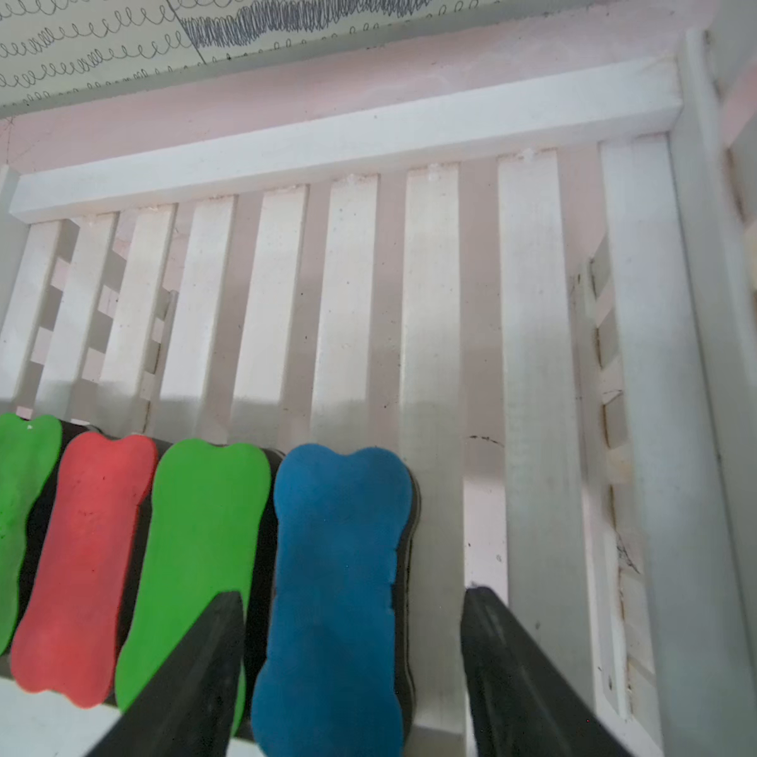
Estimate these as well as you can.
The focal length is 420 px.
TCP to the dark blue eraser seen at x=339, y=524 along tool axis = 1.9 centimetres
